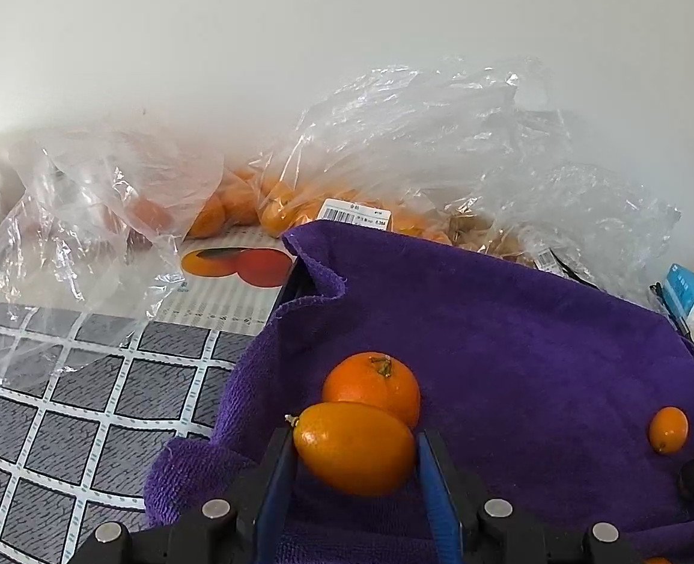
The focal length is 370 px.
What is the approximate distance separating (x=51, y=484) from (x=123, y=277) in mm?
125

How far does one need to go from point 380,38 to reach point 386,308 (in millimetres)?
274

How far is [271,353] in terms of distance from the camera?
5.87 inches

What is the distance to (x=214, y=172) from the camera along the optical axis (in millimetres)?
276

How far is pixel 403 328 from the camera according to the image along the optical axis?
224mm

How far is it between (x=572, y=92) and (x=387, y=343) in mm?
365

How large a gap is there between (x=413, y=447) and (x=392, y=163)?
27.0cm

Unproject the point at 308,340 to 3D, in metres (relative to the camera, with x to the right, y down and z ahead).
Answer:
(-0.020, 0.029, 0.186)

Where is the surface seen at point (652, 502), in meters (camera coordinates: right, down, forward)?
(0.177, 0.116, 0.128)

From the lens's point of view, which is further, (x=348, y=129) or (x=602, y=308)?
(x=348, y=129)

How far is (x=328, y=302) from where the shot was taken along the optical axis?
0.19 metres

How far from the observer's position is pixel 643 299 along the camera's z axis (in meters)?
0.33

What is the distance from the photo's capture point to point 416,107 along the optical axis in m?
0.30

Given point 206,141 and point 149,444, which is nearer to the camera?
point 149,444

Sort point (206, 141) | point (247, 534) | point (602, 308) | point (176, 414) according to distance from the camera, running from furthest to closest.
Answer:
1. point (206, 141)
2. point (602, 308)
3. point (176, 414)
4. point (247, 534)

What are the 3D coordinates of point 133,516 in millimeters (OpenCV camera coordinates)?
(-84, 85, 103)

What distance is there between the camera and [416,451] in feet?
0.35

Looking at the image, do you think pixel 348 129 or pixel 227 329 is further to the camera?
pixel 348 129

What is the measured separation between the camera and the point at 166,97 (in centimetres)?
33.2

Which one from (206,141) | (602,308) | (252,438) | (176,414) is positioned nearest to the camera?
(252,438)

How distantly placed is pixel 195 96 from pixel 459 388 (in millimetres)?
369

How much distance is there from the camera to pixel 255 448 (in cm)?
11.4
